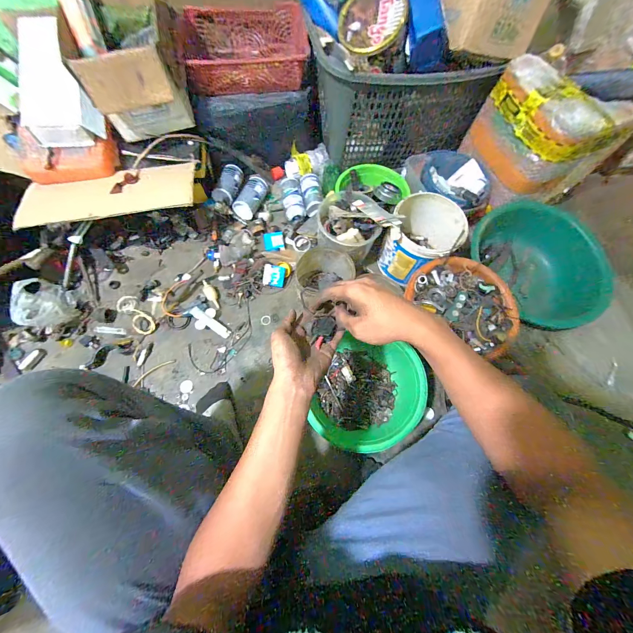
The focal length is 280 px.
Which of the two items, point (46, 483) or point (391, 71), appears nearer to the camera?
point (46, 483)

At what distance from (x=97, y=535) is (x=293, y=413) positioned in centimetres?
25.7

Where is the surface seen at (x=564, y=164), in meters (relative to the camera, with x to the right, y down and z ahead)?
(0.589, -0.361, 0.665)

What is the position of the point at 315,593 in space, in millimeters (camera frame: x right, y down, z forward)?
(-2, 330, 333)

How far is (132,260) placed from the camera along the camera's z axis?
2.703 feet

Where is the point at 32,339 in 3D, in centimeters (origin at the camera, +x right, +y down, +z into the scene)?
(-73.1, 6.0, 72.0)

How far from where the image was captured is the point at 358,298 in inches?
13.80

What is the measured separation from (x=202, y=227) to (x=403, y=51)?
2.201 feet

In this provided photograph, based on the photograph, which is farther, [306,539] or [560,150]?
[560,150]

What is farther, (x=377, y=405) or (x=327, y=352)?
(x=377, y=405)

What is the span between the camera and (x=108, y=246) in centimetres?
80.3

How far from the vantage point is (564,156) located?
2.121ft

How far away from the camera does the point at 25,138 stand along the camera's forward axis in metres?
0.661

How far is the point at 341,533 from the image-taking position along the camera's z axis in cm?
37.9

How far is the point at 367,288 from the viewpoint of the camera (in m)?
0.351

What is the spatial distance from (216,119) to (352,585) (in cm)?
104.4

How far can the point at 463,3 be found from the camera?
585mm

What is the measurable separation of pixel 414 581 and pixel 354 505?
105 millimetres

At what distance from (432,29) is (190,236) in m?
0.785

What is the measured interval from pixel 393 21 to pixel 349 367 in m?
0.757

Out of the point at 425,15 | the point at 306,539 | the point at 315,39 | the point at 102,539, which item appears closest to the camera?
the point at 102,539

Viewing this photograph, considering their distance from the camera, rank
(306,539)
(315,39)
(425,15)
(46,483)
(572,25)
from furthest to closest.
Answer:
(572,25) > (315,39) > (425,15) > (306,539) > (46,483)

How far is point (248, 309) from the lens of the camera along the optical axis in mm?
789
